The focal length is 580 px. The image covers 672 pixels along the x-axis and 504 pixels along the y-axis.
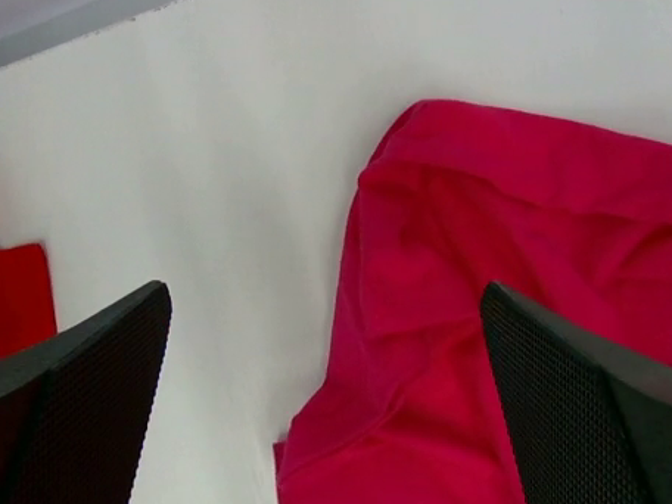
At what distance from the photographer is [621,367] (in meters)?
0.091

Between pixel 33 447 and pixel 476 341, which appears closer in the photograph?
pixel 33 447

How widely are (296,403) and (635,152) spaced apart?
0.220 meters

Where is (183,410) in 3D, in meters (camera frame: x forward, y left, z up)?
(0.337, 0.088, -0.091)

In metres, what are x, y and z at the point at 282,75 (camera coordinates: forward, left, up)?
(0.330, 0.031, 0.102)

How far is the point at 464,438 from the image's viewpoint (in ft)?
0.993

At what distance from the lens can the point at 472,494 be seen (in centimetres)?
30.3

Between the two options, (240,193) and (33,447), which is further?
(240,193)

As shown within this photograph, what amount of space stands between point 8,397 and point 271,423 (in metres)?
0.260

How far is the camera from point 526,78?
1.001 feet

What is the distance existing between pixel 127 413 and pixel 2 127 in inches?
12.52

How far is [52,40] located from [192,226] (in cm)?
15.6

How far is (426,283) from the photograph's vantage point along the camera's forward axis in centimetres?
28.2

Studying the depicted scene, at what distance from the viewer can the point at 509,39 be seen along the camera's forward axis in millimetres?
307

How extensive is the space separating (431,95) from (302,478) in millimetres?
217

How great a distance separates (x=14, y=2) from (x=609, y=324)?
1.258 feet

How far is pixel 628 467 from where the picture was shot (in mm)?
79

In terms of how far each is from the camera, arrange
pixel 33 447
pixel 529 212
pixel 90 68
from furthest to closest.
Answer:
pixel 90 68
pixel 529 212
pixel 33 447

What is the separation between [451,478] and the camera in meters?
0.304

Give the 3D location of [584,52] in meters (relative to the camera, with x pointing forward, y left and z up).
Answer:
(0.300, -0.131, 0.106)

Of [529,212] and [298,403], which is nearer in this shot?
[529,212]

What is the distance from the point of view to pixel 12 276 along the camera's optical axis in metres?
0.348

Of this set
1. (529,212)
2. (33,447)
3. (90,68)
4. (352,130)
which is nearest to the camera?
(33,447)
